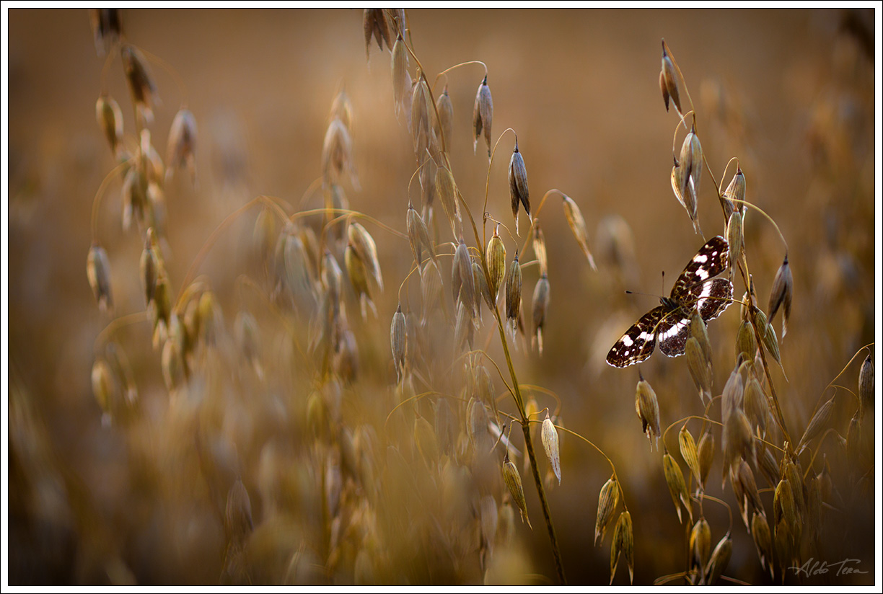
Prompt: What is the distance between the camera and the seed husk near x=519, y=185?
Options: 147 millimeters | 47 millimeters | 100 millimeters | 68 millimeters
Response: 147 millimeters

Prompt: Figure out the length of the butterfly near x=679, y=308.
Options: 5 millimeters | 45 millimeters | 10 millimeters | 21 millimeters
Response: 45 millimeters

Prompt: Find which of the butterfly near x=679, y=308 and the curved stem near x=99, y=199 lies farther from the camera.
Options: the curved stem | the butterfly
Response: the curved stem

